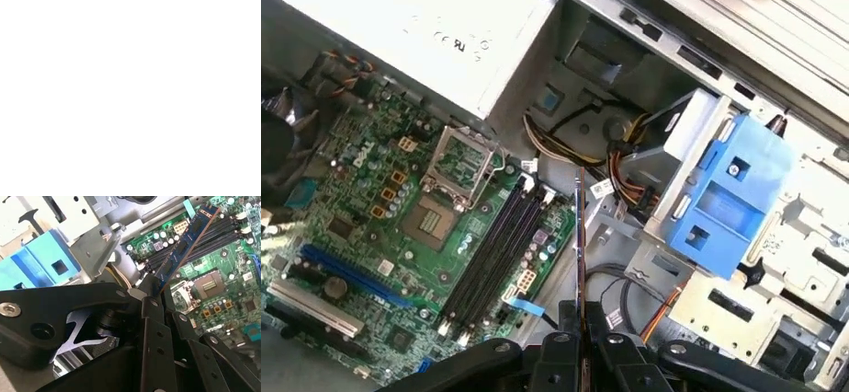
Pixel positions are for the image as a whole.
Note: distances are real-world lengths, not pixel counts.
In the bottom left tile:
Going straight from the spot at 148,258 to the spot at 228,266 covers 0.121 meters.
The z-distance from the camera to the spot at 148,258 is 0.330 meters.
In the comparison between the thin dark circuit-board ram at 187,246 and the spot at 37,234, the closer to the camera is the thin dark circuit-board ram at 187,246.
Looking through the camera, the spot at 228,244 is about 0.312 meters away.
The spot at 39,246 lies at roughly 0.179 meters from the camera.
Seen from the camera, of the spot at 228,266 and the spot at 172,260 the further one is the spot at 228,266.
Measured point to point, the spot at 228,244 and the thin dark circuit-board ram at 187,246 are 0.209 meters apart.
